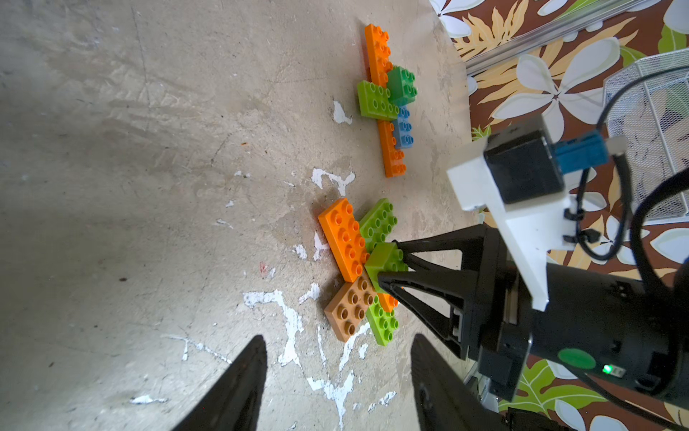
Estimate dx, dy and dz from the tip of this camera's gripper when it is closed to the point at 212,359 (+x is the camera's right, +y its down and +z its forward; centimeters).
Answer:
(-7.5, 3.0, 4.6)

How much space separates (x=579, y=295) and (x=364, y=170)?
193mm

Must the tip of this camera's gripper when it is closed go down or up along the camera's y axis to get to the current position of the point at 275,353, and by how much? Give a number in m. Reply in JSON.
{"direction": "down", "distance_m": 0.043}

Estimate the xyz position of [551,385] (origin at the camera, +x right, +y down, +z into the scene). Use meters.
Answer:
(0.504, 0.388, 0.576)

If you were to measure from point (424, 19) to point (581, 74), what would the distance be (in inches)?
17.11

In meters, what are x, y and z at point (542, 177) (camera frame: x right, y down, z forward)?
(0.093, -0.015, 0.112)

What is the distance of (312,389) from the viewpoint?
0.193 metres

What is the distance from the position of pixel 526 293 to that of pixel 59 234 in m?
0.233

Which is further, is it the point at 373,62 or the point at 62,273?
the point at 373,62

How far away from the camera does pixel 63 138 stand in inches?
4.09

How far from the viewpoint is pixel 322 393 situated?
0.659 ft

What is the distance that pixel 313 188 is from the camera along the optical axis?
210 millimetres

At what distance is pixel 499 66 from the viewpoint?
27.49 inches

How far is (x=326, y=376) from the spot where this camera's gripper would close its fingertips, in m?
0.137

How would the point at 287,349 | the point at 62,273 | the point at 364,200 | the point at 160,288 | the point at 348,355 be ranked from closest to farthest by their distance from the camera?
the point at 62,273 < the point at 160,288 < the point at 287,349 < the point at 348,355 < the point at 364,200

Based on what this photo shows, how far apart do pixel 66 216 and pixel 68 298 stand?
1.28 inches

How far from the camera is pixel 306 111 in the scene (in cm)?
21.1

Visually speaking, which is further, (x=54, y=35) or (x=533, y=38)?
(x=533, y=38)

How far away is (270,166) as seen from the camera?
0.587 feet

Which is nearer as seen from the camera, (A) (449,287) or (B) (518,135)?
(B) (518,135)

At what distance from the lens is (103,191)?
4.40 inches

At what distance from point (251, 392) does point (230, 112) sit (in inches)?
5.87

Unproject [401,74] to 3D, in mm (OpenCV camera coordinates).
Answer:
(67, -145, 272)

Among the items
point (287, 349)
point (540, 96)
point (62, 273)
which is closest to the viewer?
point (62, 273)

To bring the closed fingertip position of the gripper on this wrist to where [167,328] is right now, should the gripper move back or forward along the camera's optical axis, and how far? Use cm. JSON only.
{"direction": "forward", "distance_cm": 3.1}

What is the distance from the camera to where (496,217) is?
128mm

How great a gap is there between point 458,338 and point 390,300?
0.086 m
